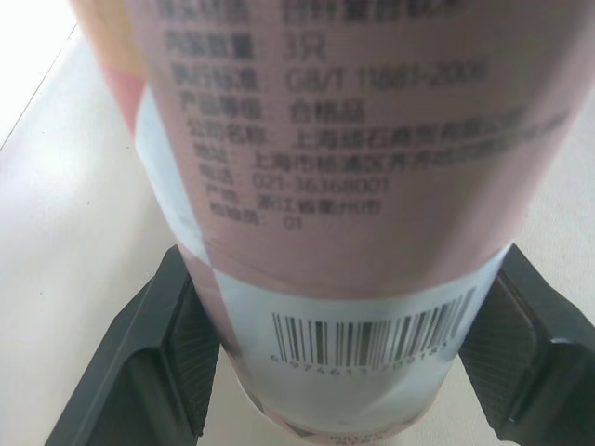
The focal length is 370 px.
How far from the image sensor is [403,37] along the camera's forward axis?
0.035m

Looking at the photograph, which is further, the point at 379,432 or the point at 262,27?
the point at 379,432

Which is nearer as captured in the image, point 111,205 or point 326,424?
point 326,424

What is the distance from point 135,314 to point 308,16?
5.2cm

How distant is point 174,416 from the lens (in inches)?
2.41

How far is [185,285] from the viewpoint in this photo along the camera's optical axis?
0.210 ft

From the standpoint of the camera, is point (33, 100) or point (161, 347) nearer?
point (161, 347)

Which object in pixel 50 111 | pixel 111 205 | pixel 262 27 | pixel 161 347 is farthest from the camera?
pixel 50 111

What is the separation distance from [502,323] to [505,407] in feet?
0.048

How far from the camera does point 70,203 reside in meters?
0.148

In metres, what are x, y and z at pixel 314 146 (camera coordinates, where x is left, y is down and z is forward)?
(-0.002, -0.009, 0.042)

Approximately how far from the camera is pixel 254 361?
0.203 feet

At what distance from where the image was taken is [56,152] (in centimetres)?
16.5

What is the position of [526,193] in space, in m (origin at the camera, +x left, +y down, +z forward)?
(-0.033, -0.004, 0.052)

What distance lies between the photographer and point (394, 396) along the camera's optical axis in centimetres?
6.3

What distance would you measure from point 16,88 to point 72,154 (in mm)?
71

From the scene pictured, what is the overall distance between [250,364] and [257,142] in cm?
4.0

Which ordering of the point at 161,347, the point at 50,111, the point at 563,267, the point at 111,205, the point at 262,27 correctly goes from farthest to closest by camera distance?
the point at 50,111, the point at 111,205, the point at 563,267, the point at 161,347, the point at 262,27

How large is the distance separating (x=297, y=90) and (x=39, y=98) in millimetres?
205

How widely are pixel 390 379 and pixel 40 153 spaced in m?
0.181

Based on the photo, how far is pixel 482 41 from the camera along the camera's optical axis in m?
0.035

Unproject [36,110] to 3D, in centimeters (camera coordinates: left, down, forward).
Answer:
(13.2, -5.7, 18.2)

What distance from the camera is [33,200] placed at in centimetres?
15.2
